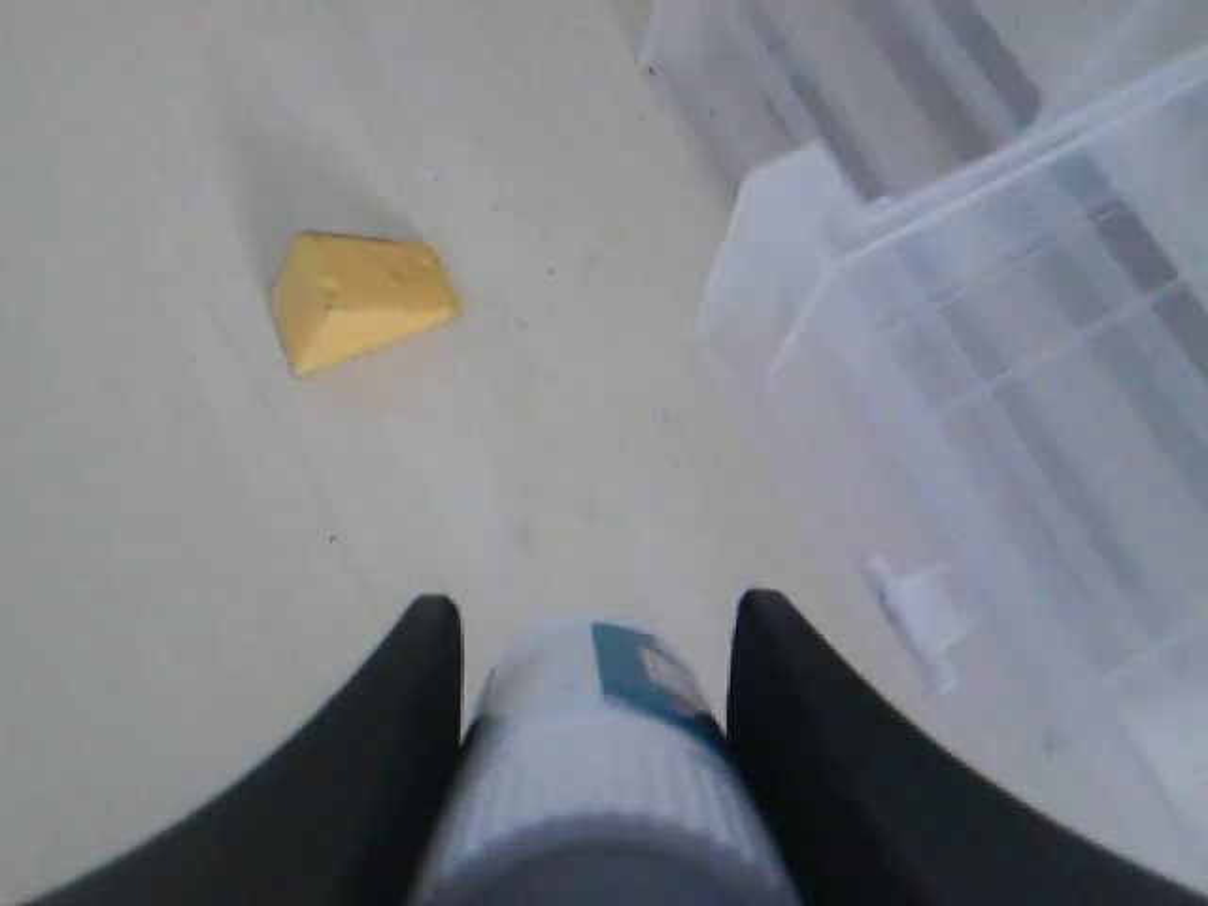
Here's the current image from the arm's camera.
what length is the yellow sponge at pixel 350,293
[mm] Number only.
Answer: 70
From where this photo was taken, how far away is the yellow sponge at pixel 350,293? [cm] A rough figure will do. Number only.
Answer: 34
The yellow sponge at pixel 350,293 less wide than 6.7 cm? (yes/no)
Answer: yes
